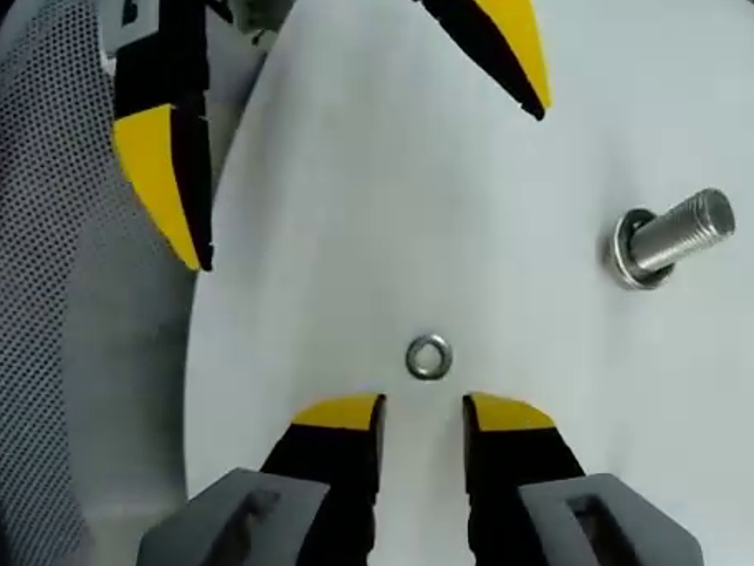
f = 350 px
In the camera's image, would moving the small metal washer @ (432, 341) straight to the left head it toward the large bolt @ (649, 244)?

no

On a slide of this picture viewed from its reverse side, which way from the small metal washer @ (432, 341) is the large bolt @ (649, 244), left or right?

left

